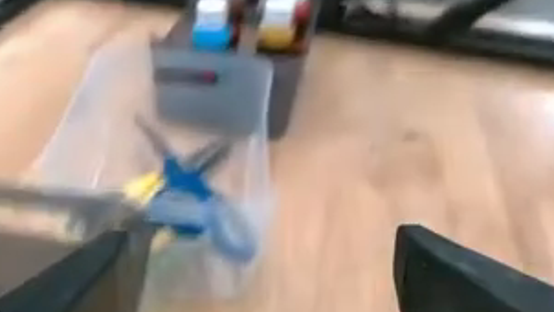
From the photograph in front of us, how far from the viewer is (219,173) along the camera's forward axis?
485 millimetres

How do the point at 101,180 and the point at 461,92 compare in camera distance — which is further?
the point at 461,92

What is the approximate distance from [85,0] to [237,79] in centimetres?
38.2

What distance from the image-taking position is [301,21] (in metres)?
0.58

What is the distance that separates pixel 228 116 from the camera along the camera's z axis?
51.9cm

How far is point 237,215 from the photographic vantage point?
1.113 feet

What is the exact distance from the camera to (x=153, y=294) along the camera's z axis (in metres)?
0.37

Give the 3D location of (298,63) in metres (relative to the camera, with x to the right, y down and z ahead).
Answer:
(0.016, -0.078, 0.502)

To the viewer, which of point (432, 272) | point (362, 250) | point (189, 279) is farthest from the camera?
point (362, 250)

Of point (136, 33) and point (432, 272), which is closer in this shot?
point (432, 272)

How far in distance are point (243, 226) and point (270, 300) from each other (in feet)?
0.22

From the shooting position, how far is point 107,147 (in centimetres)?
49.7

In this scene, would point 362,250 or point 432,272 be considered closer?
point 432,272

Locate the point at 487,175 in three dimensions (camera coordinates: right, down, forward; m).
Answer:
(0.180, 0.016, 0.543)

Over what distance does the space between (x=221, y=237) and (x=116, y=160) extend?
6.91 inches

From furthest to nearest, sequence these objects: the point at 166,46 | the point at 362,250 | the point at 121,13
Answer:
1. the point at 121,13
2. the point at 166,46
3. the point at 362,250

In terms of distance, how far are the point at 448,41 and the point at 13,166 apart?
1.767ft

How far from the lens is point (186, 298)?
372 millimetres

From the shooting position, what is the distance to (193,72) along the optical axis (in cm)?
49.5

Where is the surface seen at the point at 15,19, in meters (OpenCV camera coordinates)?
(-0.320, -0.167, 0.691)

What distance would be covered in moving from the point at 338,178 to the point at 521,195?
0.15 meters

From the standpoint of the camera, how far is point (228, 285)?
36.8 cm

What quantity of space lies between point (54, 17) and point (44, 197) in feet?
1.54
